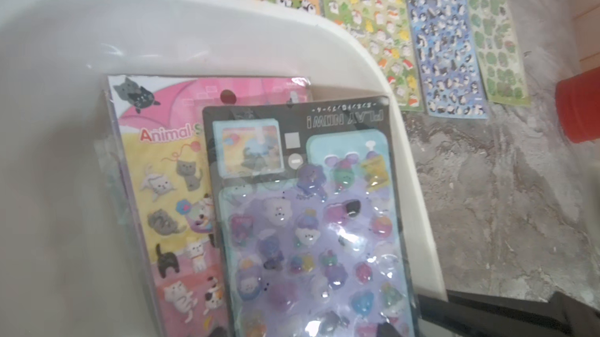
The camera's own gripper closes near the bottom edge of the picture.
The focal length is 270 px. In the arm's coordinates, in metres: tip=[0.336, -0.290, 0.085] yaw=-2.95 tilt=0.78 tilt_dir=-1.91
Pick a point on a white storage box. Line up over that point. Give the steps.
White storage box: at (50, 330)
Spot straight below the gripper: (282, 318)
Error right in the picture: about -0.091 m
Error up in the picture: about -0.006 m
Picture right, in the arm's axes = (cos(yaw), sin(yaw)) = (cos(-2.95), sin(-2.95)) = (-0.982, -0.190)
Picture up, in the arm's axes = (-sin(yaw), cos(yaw)) = (0.190, -0.982)
Move = error right * picture right + error up * picture up = -0.091 * (-0.982, -0.190) + (-0.006) * (0.190, -0.982) = (0.088, 0.023) m
New position = tip + move = (0.336, -0.290) + (0.088, 0.023) = (0.424, -0.267) m
Distance to move = sqrt(0.088^2 + 0.023^2) = 0.091 m
Lined up before the move (within 0.02 m)? 0.091 >= 0.02, so no
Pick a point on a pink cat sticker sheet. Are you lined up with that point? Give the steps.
Pink cat sticker sheet: at (158, 105)
Spot straight below the gripper: (282, 318)
Error right in the picture: about -0.054 m
Error up in the picture: about 0.081 m
Picture right, in the arm's axes = (cos(yaw), sin(yaw)) = (cos(-2.95), sin(-2.95)) = (-0.982, -0.190)
Picture up, in the arm's axes = (-sin(yaw), cos(yaw)) = (0.190, -0.982)
Move = error right * picture right + error up * picture up = -0.054 * (-0.982, -0.190) + 0.081 * (0.190, -0.982) = (0.068, -0.069) m
New position = tip + move = (0.336, -0.290) + (0.068, -0.069) = (0.404, -0.359) m
Distance to move = sqrt(0.068^2 + (-0.069)^2) = 0.097 m
Lined up (within 0.02 m)? 0.097 >= 0.02, so no
